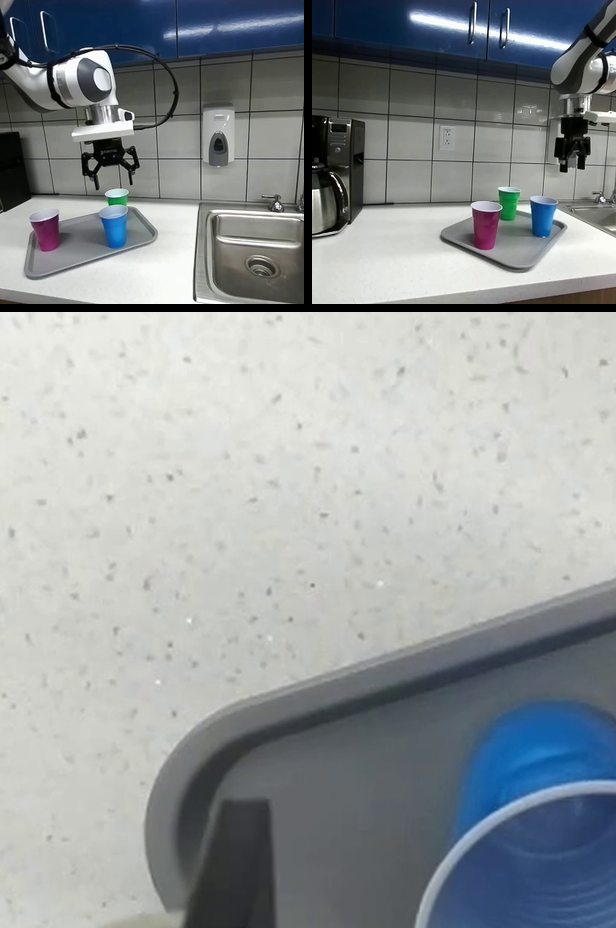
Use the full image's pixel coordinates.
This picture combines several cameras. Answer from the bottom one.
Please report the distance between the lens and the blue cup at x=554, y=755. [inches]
12.1 inches.
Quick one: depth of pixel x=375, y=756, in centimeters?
40.1 centimeters.
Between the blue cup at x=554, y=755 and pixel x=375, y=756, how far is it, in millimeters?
104 millimeters.
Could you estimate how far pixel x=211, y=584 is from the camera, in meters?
0.395 meters.
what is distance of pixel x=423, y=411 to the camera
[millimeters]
373 millimeters.
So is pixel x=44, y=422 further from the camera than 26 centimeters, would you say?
Yes.
